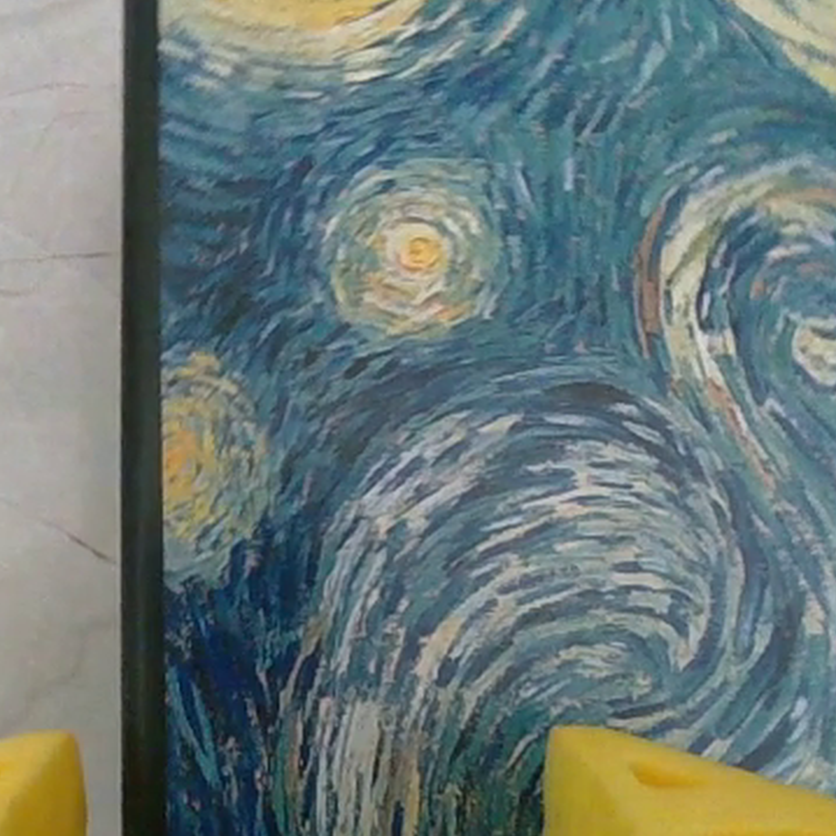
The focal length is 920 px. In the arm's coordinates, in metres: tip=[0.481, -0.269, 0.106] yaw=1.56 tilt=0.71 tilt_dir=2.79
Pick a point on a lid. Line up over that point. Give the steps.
Lid: pixel (550, 338)
Where the gripper would land: (294, 770)
Offset right in the image ~ 0.028 m
Offset up in the image ~ 0.048 m
Image right, in the arm's axes = (cos(yaw), sin(yaw)) = (cos(1.56), sin(1.56)) = (0.011, 1.000)
Image up, in the arm's axes = (-sin(yaw), cos(yaw)) = (-1.000, 0.011)
Move = offset right * image right + offset up * image up = 0.028 * (0.011, 1.000) + 0.048 * (-1.000, 0.011) = (-0.048, 0.029) m
Goal = tip + move = (0.481, -0.269) + (-0.048, 0.029) = (0.433, -0.240) m
Distance to move = sqrt((-0.048)**2 + 0.029**2) = 0.056 m
Lined up to begin with (within 0.02 m)? 0.056 >= 0.02, so no
